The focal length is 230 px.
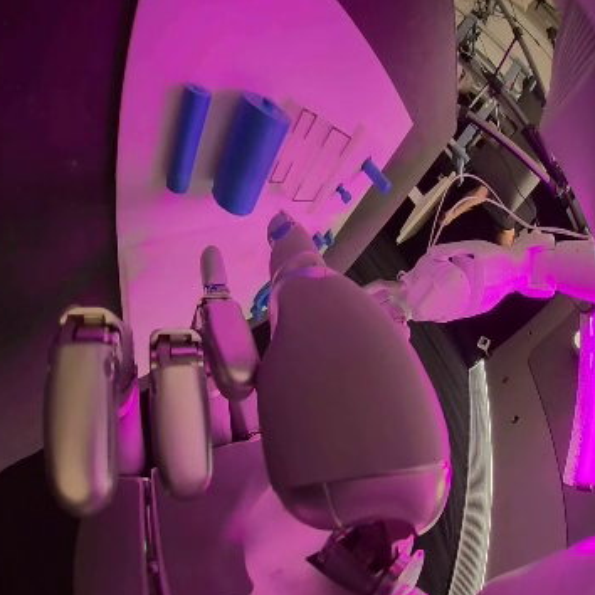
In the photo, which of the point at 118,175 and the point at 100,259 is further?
the point at 100,259

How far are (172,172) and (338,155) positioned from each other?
0.492 feet

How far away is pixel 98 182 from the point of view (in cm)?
8.4

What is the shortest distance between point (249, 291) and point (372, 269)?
6.171 ft

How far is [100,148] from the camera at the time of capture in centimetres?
7.5

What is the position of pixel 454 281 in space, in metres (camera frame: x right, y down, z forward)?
(0.272, -0.024, 0.344)

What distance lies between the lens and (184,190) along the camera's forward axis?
0.12m

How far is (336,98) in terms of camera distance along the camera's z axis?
16.7cm

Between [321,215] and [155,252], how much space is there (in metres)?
0.23

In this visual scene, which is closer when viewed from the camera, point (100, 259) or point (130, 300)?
point (100, 259)

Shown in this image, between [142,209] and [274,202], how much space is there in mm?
131

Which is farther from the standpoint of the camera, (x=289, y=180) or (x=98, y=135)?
(x=289, y=180)

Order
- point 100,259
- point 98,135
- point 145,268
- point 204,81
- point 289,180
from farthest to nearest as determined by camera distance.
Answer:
point 289,180, point 145,268, point 100,259, point 204,81, point 98,135

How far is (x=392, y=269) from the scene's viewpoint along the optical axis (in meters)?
2.17

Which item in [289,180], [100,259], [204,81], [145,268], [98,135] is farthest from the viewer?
[289,180]

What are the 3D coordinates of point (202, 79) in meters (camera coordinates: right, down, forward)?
(-0.045, -0.091, 0.090)

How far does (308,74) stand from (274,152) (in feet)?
0.20

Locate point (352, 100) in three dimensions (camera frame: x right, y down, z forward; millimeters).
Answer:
(55, -146, 180)

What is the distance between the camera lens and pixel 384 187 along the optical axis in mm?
267

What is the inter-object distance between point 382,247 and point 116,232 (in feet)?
7.71

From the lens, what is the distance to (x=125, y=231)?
0.12 metres

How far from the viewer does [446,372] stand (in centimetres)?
192.3

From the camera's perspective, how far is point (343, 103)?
0.581 feet
